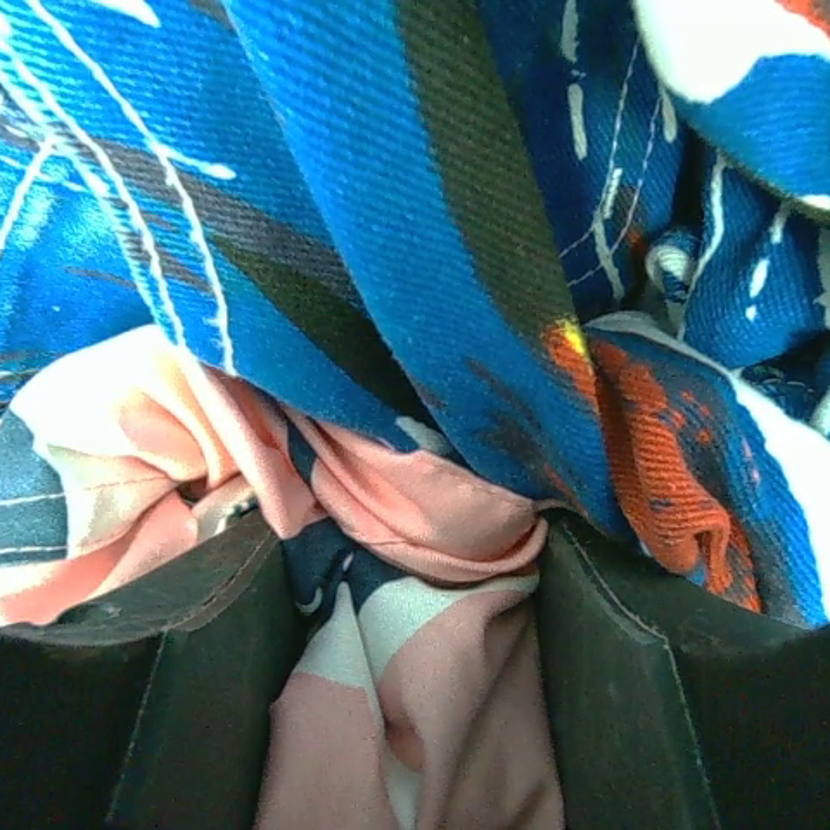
What's the depth of the pink patterned cloth at (434, 675) in this frame? Answer in a sentence. Answer: The estimated depth of the pink patterned cloth at (434, 675) from the camera is 10.4 cm.
